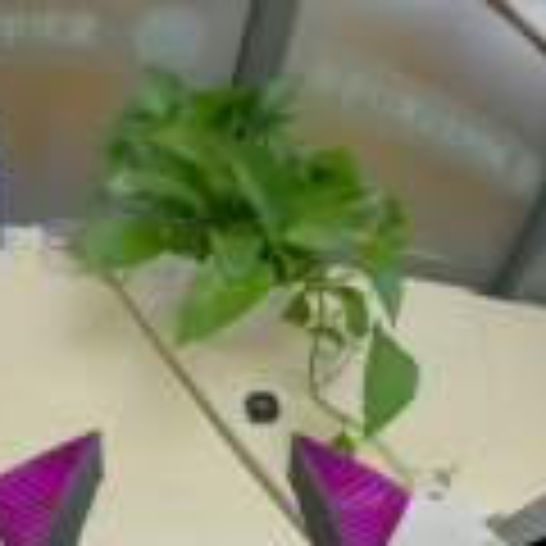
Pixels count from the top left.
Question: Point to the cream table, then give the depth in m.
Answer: (166, 466), 0.38 m

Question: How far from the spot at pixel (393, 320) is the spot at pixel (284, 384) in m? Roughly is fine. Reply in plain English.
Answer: That's roughly 0.23 m.

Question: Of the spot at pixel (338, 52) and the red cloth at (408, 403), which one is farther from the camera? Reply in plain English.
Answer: I can't tell, because I don't see any red cloth.

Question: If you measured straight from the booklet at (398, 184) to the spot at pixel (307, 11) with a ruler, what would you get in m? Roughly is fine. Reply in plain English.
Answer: I can't answer that: there isn't a booklet in the photo.

